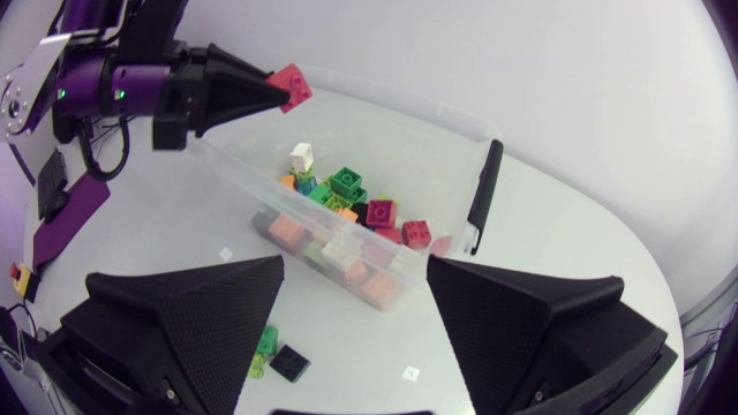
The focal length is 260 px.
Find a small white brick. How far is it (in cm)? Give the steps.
Pixel: (301, 155)
Opposite edges: (298, 143), (305, 172)
Span in the image = √((305 − 298)² + (172 − 143)²) = 30 px
Physical span ≈ 4.4 cm
Distance = focal length × physical span / span in the image = 260 × 4.4 / 30 = 38.1 cm
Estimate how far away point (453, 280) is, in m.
0.084
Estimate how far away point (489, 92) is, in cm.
44.5
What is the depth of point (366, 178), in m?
0.362
